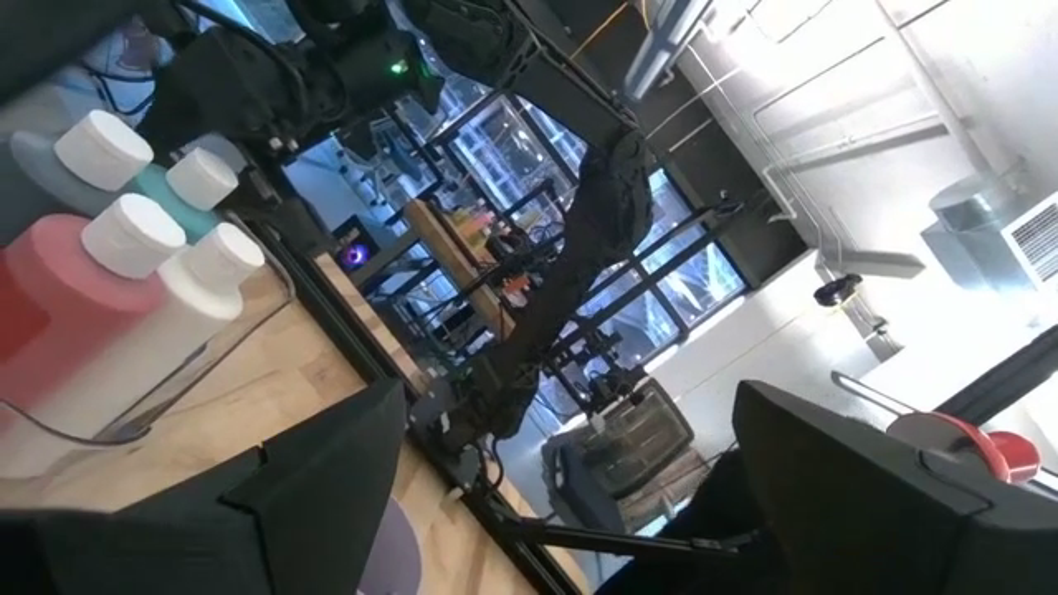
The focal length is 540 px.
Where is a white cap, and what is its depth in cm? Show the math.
Pixel: (101, 149)
Opposite edges: (79, 175), (128, 126)
Size in pixels = √((128 − 79)² + (175 − 126)²) = 69 px
True size ≈ 3.0 cm
Depth = focal length × true size ÷ size in pixels = 540 × 3.0 ÷ 69 = 23.5 cm
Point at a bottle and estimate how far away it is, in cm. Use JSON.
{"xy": [68, 172], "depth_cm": 22.3}
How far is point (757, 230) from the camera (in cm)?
489.3
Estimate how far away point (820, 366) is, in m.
4.570
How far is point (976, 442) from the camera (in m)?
0.542
